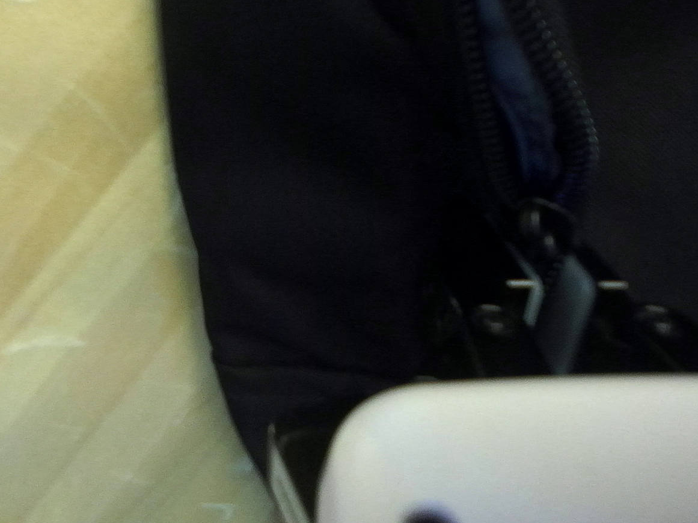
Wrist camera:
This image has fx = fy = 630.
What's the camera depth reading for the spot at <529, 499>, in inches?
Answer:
3.1 inches
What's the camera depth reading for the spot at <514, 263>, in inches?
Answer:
5.9 inches
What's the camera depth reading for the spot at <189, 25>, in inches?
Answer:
7.2 inches
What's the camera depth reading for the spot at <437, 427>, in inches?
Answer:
3.5 inches
